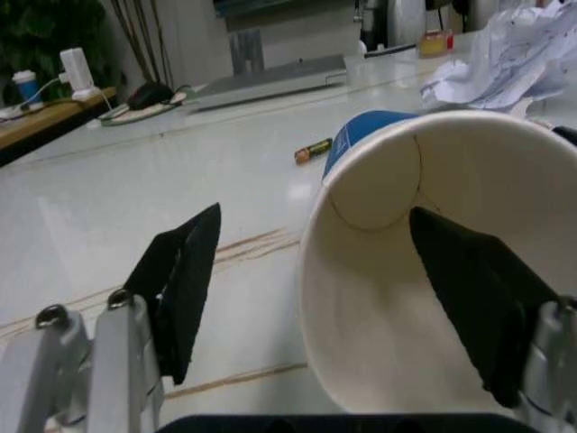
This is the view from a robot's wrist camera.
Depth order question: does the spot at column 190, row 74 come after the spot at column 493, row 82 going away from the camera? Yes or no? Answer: Yes
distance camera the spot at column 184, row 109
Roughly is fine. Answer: Around 596 mm.
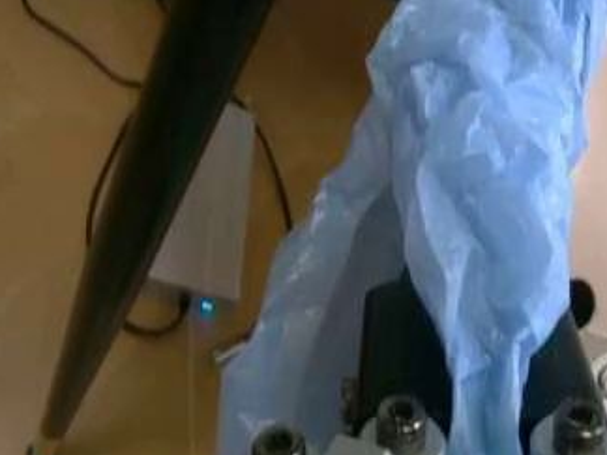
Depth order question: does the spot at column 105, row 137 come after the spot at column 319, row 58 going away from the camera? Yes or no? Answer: No
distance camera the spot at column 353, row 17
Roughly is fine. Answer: Around 1218 mm.
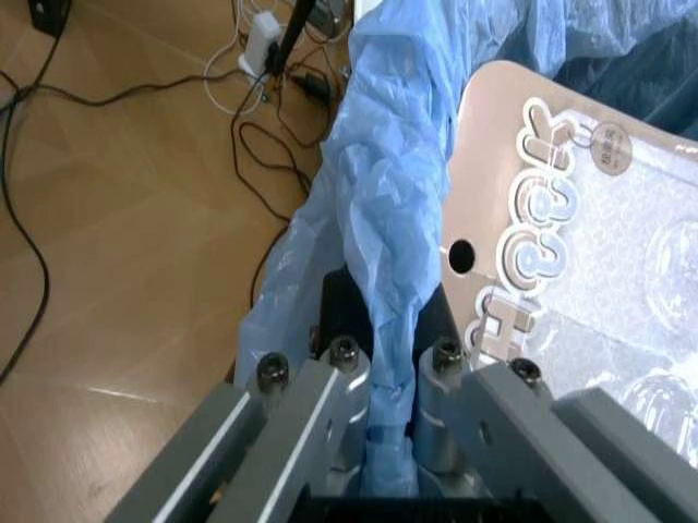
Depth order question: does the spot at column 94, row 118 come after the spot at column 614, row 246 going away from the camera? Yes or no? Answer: Yes
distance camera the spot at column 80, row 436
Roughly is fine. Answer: Around 665 mm.
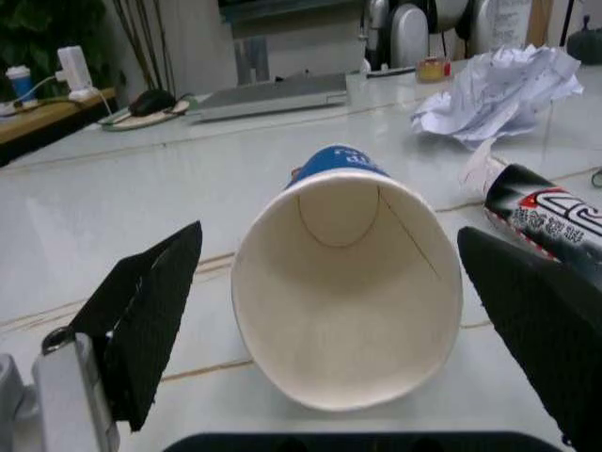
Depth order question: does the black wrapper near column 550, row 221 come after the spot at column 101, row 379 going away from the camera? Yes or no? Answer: Yes
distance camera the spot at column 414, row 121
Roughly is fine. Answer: Around 348 mm.
